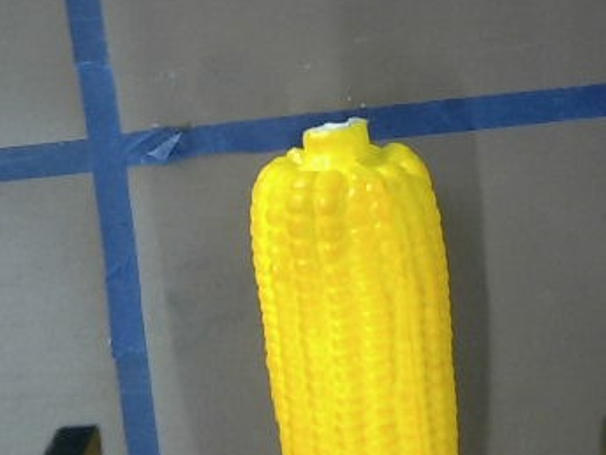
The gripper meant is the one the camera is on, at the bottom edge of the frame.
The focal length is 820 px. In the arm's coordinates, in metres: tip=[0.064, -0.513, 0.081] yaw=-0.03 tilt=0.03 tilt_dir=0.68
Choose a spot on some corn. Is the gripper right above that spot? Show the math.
Corn: at (346, 231)
Spot straight below the gripper: (332, 364)
Error right in the picture ≈ 0.004 m
Error up in the picture ≈ 0.033 m
Picture right, in the arm's axes = (cos(yaw), sin(yaw)) = (cos(-0.03), sin(-0.03)) = (1.000, -0.030)
Picture up, in the arm's axes = (-sin(yaw), cos(yaw)) = (0.030, 1.000)
Move = error right · picture right + error up · picture up = 0.004 · (1.000, -0.030) + 0.033 · (0.030, 1.000) = (0.005, 0.033) m
Goal = tip + move = (0.064, -0.513) + (0.005, 0.033) = (0.069, -0.480) m
Length of the move = √(0.005² + 0.033²) = 0.033 m
Lined up (within 0.02 m)? 0.033 ≥ 0.02, so no
